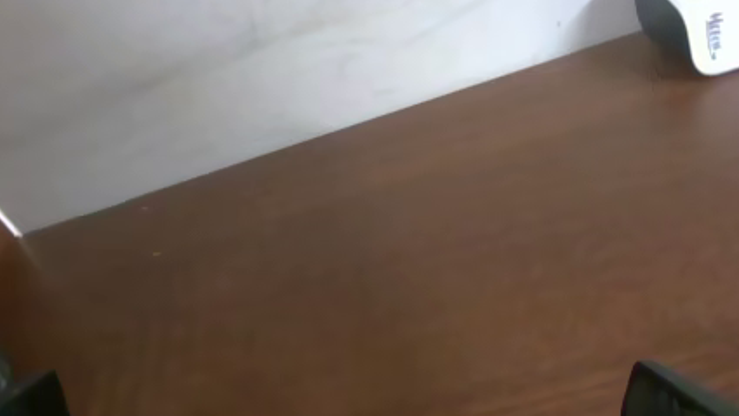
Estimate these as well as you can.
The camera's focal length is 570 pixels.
1. How far off is the surface at <409, 385> from whoever took this picture? Use centimetres.
Somewhere near 31.1 cm.
2. Say how far the surface at <72, 105> is from the surface at <503, 373>. Use centimetres.
Around 56.6 cm, point to point.
3. What depth would a depth sensor at the camera report for the surface at <72, 105>? Use centimetres.
The depth is 63.0 cm.
4. How far from the camera would you say the surface at <188, 230> is? Use centimetres.
56.0 cm or so.
5. Please estimate how far the surface at <188, 230> lies from the surface at <409, 385>. Use centimetres.
About 33.0 cm, straight-line.
6. How long would a straight line from the surface at <477, 114> to the surface at <486, 148> be? Use centimetres.
Estimated: 7.0 cm.
